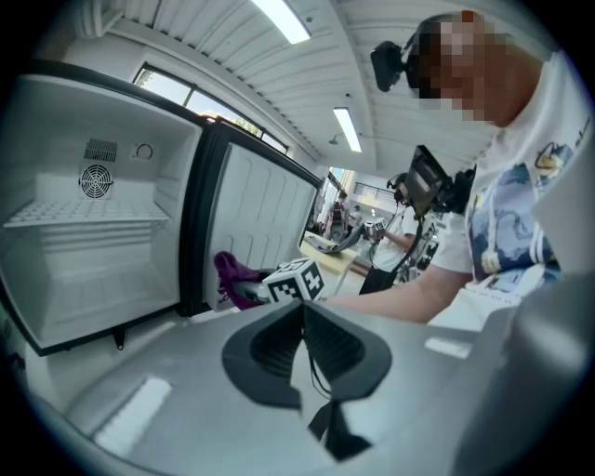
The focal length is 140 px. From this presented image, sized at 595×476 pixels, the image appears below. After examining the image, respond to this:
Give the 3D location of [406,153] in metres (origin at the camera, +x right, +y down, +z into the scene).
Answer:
(2.090, -1.574, 2.101)

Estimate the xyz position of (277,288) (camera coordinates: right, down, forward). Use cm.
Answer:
(-3.4, 8.4, 20.8)

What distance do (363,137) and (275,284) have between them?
9.857 feet

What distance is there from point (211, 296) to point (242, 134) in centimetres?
34.9

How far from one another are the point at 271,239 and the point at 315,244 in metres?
1.069

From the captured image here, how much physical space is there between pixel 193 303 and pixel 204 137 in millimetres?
358

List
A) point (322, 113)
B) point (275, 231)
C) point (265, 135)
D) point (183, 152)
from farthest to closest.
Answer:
point (265, 135) → point (322, 113) → point (275, 231) → point (183, 152)

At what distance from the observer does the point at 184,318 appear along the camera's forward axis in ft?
0.923

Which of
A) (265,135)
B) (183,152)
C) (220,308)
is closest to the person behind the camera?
(183,152)

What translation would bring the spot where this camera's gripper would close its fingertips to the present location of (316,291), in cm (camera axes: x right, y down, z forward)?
(2.1, 4.0, 11.0)

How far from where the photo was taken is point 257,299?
0.830ft

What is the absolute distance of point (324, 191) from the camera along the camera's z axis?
13.656 ft

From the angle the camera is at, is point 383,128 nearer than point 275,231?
No

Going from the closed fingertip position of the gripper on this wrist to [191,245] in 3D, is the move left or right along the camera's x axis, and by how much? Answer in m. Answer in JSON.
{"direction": "left", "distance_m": 0.220}

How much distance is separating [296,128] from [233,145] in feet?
11.240

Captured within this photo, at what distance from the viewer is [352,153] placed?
10.143 ft

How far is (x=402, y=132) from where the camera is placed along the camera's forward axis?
163.3 cm

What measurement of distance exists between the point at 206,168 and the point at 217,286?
240 millimetres

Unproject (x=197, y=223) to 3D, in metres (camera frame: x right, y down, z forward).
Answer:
(-0.186, -0.020, 0.223)

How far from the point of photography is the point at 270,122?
7.688ft

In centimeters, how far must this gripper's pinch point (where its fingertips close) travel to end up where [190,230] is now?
24.7

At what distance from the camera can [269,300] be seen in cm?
24.2

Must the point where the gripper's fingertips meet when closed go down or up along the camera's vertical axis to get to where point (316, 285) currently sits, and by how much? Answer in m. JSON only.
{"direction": "down", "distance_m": 0.033}

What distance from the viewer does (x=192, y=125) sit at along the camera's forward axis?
0.554 ft

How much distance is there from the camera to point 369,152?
8.509 ft

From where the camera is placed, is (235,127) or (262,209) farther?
(262,209)

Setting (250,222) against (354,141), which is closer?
(250,222)
